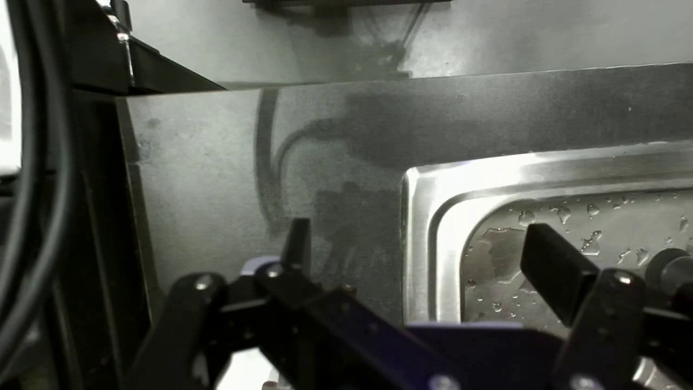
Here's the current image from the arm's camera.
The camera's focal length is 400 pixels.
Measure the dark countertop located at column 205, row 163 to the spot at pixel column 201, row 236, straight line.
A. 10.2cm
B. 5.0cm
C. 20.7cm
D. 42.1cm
B
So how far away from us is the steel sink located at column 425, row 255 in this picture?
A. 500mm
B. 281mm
B
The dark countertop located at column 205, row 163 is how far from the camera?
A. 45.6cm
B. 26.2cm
B
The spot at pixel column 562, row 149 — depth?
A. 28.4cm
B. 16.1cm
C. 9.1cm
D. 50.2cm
A
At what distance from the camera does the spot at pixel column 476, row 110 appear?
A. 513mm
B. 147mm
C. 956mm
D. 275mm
D
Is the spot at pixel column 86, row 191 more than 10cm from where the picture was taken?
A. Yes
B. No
A
